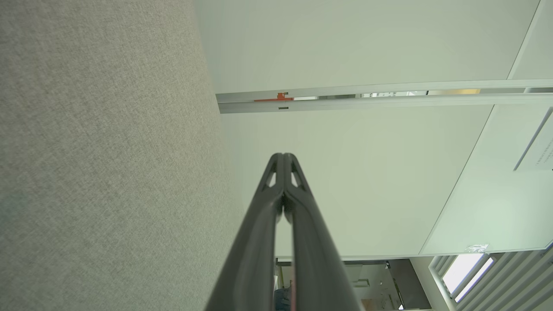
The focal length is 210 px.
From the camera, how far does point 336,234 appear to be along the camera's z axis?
3.759 feet

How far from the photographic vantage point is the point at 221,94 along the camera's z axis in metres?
0.742

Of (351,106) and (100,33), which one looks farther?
(351,106)

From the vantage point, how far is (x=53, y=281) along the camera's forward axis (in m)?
0.123

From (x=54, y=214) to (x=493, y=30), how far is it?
98.1cm

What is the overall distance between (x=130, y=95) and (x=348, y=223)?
3.690 feet

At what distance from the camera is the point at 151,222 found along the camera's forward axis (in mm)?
211

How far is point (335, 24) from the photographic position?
1.998 feet

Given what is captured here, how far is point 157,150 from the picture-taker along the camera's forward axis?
222mm

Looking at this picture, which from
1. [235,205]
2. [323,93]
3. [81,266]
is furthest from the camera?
[323,93]

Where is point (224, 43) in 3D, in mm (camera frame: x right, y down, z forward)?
(-165, -325, 651)

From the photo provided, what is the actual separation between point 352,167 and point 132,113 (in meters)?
0.840

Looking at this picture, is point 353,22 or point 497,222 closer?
point 353,22

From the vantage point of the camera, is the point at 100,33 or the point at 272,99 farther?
the point at 272,99

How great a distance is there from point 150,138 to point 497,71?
97.7 cm

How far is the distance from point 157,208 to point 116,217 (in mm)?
51

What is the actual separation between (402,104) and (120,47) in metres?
0.794

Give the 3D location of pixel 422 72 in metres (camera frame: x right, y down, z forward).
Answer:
(0.466, -0.243, 0.667)

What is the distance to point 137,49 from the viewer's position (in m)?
0.199

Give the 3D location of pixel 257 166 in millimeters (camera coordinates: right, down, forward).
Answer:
(-88, 79, 912)

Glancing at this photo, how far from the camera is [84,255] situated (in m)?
0.144

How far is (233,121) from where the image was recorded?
2.619ft

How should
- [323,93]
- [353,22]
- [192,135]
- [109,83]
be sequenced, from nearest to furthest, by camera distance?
[109,83]
[192,135]
[353,22]
[323,93]
